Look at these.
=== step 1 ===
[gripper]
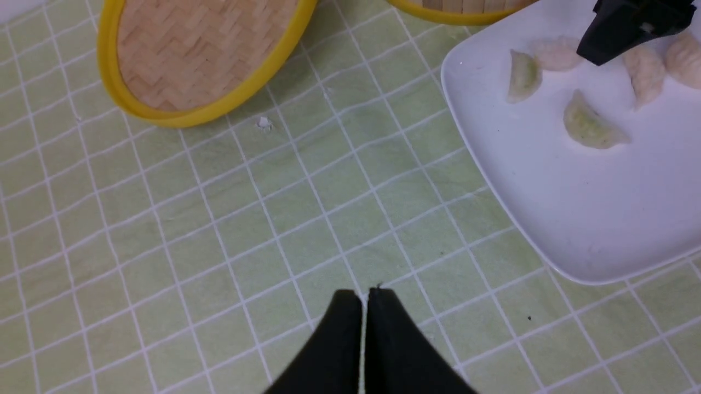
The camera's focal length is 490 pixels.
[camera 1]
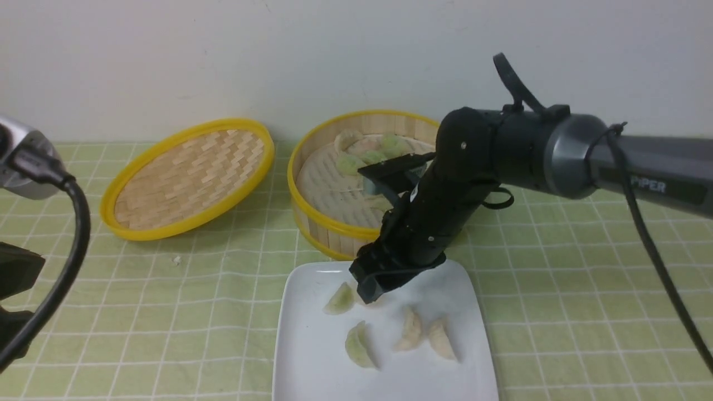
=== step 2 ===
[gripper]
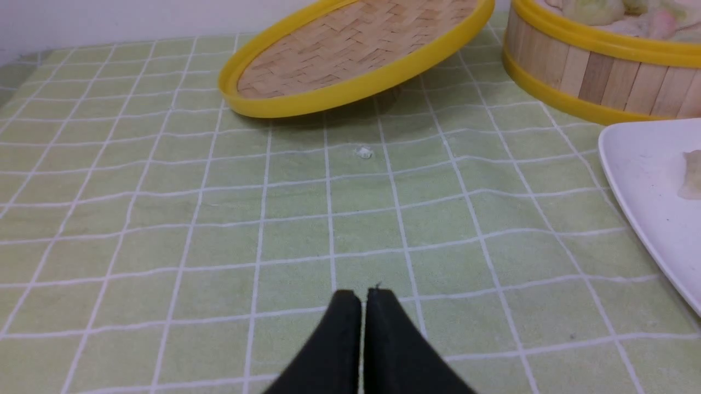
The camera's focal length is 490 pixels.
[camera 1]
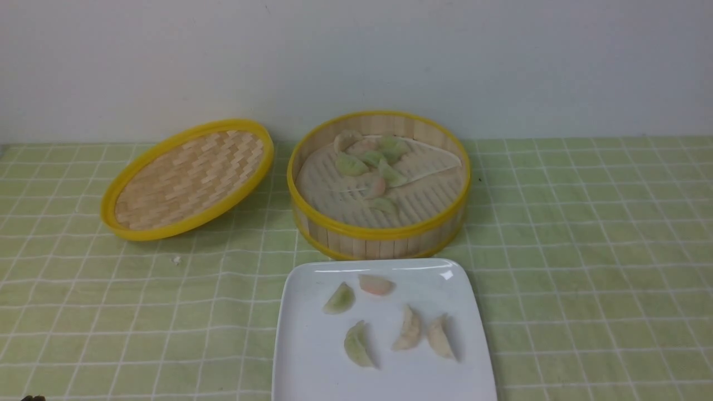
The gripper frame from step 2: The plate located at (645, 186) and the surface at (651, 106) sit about 0.084 meters from each other.
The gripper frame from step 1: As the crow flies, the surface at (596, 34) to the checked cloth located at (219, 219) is 0.336 meters.
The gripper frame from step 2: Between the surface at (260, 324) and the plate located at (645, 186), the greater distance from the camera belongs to the plate located at (645, 186).
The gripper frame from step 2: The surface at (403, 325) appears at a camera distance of 0.096 meters.
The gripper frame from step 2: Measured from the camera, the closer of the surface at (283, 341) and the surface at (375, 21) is the surface at (283, 341).
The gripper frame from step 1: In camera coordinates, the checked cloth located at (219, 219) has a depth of 0.451 meters.
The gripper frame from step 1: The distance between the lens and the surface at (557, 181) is 0.404 meters.
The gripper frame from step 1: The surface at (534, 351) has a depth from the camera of 0.377 meters.
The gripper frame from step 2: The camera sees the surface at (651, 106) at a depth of 0.381 meters.
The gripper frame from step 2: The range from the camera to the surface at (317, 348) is 0.087 meters.
